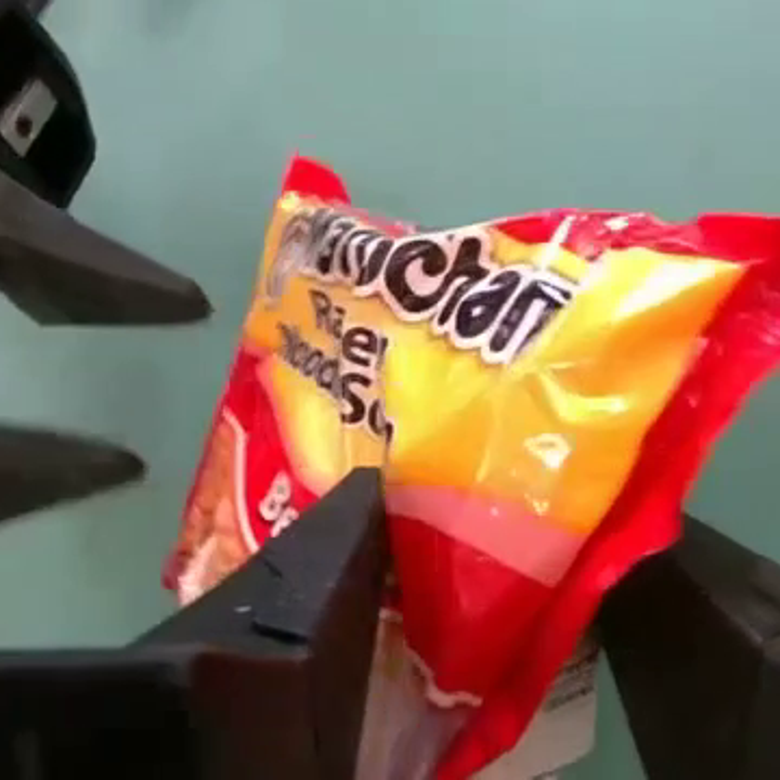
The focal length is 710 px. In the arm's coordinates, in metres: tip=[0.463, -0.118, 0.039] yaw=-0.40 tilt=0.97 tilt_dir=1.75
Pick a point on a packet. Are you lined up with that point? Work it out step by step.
Packet: at (521, 358)
Where the gripper would land, going straight down: (505, 514)
Error right in the image ≈ 0.021 m
Error up in the image ≈ 0.010 m
Image right, in the arm's axes = (cos(yaw), sin(yaw)) = (cos(-0.40), sin(-0.40)) = (0.921, -0.389)
Image up, in the arm's axes = (-sin(yaw), cos(yaw)) = (0.389, 0.921)
Move = error right × image right + error up × image up = 0.021 × (0.921, -0.389) + 0.010 × (0.389, 0.921) = (0.023, 0.001) m
Target = tip + move = (0.463, -0.118) + (0.023, 0.001) = (0.486, -0.117) m
Distance to move = √(0.023² + 0.001²) = 0.023 m
Lined up (within 0.02 m)? 0.023 ≥ 0.02, so no
